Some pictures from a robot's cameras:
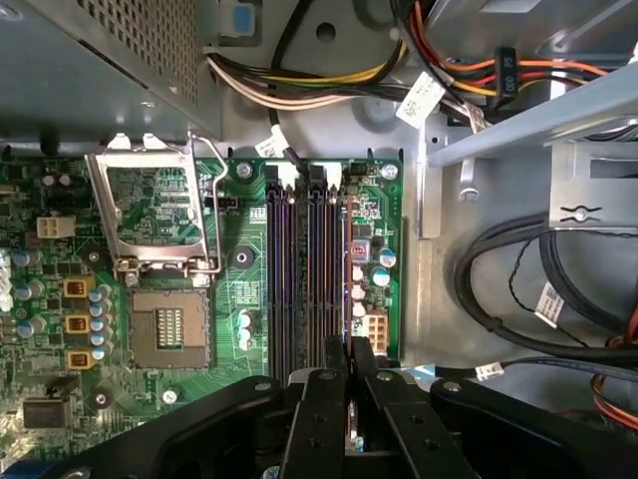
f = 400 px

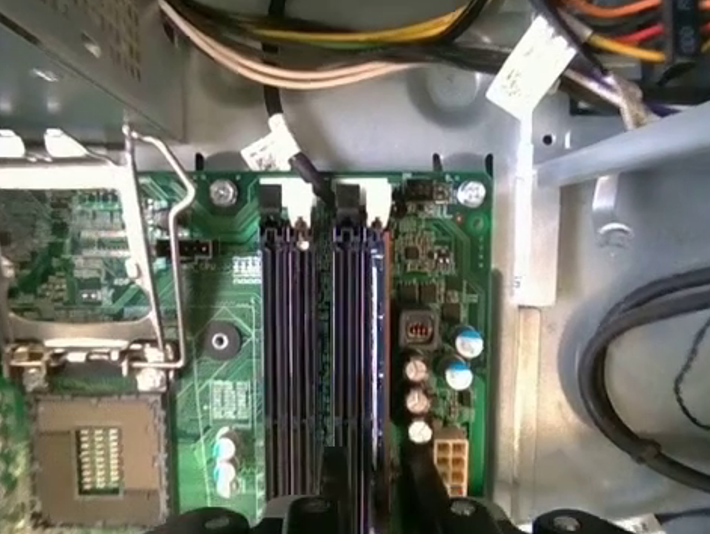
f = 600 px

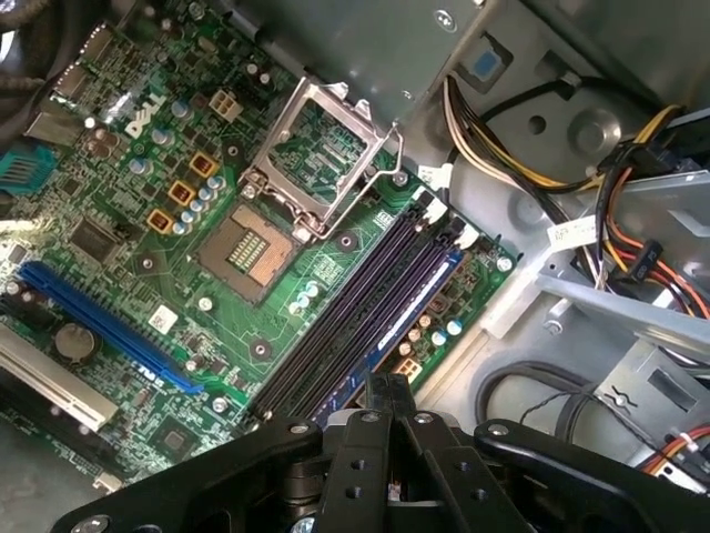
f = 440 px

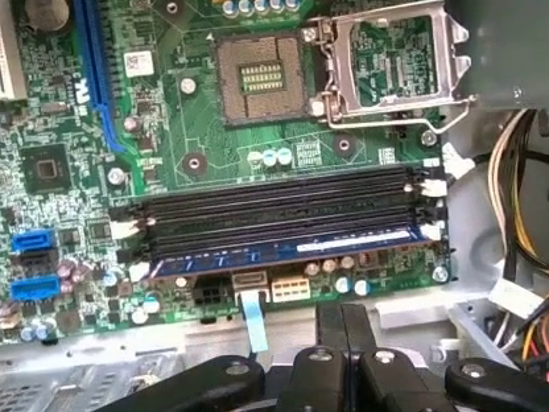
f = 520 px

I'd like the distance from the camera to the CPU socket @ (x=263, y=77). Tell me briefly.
The scene depth at the CPU socket @ (x=263, y=77) is 251 mm.
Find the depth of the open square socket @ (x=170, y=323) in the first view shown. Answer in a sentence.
Seen from the camera, the open square socket @ (x=170, y=323) in the first view shown lies at a depth of 200 mm.
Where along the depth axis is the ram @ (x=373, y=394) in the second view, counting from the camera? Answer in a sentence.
The camera sees the ram @ (x=373, y=394) in the second view at a depth of 163 mm.
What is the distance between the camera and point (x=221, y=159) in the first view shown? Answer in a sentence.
The camera sees point (x=221, y=159) in the first view shown at a depth of 173 mm.
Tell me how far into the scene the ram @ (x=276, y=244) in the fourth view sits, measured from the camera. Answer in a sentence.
The distance from the camera to the ram @ (x=276, y=244) in the fourth view is 257 mm.
